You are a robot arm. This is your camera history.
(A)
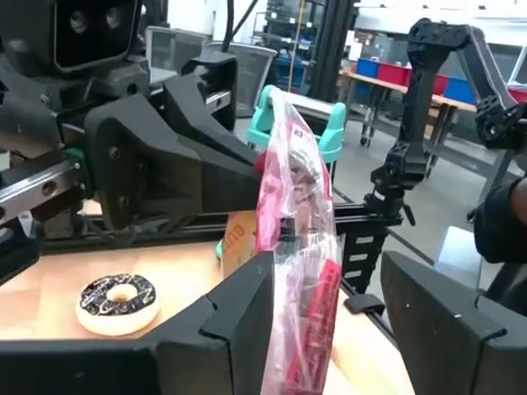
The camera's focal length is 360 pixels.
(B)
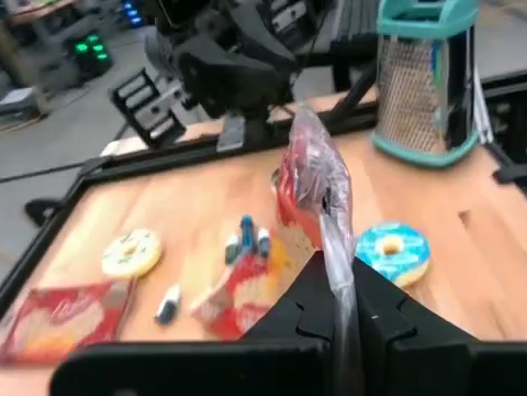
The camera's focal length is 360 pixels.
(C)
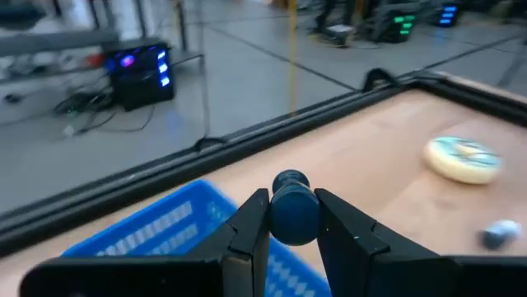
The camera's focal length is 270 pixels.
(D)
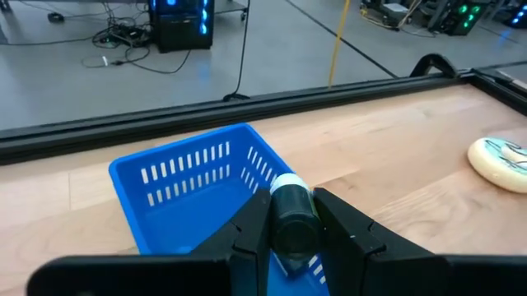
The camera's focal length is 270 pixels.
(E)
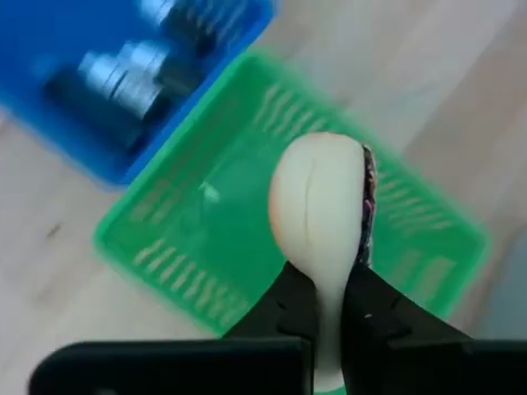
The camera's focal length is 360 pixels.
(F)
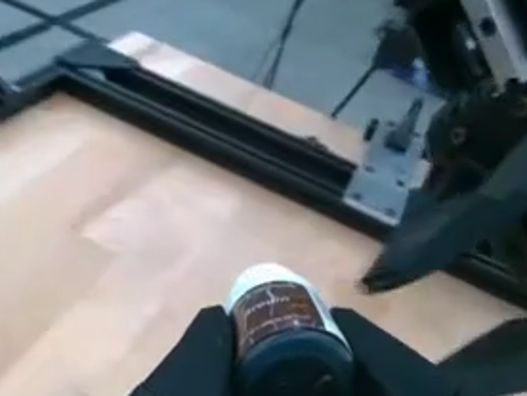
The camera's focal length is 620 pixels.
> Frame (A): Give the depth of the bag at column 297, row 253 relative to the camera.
121 millimeters.
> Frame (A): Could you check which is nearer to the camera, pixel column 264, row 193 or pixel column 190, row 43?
That would be pixel column 264, row 193.
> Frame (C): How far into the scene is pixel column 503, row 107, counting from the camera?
About 486 millimeters from the camera.
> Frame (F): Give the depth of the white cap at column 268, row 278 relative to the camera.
Looks like 109 millimeters.
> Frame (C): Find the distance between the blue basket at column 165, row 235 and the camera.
It's about 220 millimeters away.
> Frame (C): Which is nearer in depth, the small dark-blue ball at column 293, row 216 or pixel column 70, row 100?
The small dark-blue ball at column 293, row 216 is closer.
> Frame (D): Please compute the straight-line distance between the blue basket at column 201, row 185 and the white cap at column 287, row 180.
It comes to 148 millimeters.
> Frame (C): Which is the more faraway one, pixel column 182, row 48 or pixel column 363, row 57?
Pixel column 363, row 57, it's more distant.
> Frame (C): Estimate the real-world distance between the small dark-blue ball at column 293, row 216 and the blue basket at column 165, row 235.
About 169 millimeters.
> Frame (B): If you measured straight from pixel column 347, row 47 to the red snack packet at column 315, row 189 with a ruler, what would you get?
About 746 millimeters apart.
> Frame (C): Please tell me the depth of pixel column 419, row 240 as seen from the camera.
Estimated at 262 millimeters.
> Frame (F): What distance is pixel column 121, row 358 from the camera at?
355 millimeters from the camera.
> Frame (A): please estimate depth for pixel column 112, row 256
503 millimeters, roughly.
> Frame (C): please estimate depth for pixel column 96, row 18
Pixel column 96, row 18 sits about 2561 millimeters away.
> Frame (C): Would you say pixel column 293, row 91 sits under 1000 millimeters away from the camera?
no
